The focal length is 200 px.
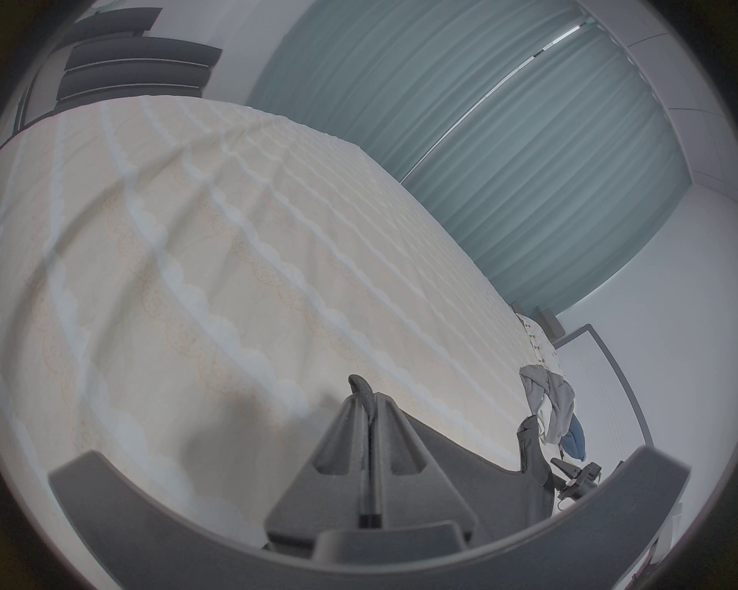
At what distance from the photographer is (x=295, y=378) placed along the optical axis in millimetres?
119

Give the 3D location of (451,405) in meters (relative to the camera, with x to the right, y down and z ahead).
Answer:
(0.097, 0.127, 0.202)

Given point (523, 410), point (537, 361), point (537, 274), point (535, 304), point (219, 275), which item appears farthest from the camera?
point (535, 304)

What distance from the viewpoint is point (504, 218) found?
46.20 inches

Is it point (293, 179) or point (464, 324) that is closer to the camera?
point (293, 179)

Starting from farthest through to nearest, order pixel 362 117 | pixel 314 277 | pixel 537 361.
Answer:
pixel 362 117 > pixel 537 361 > pixel 314 277

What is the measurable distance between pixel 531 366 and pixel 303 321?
2.263ft

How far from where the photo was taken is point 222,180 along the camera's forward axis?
16.7 centimetres

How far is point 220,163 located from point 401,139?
4.479 feet

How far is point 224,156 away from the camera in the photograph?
191 millimetres

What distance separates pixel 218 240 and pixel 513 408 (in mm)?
539

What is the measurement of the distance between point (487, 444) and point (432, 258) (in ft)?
1.331

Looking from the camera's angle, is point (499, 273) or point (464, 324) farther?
point (499, 273)

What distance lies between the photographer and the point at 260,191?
19.9 cm

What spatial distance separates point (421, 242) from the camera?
499 mm

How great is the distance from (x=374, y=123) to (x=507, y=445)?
1.689m

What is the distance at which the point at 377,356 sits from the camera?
177 millimetres

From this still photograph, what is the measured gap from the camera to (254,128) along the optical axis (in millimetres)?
291

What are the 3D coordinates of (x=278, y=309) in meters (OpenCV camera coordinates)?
(-0.066, 0.011, 0.139)

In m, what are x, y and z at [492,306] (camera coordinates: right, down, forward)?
(0.489, 0.045, 0.699)

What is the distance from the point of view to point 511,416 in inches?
11.52

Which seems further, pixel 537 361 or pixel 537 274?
pixel 537 274

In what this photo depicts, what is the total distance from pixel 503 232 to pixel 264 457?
1625 mm
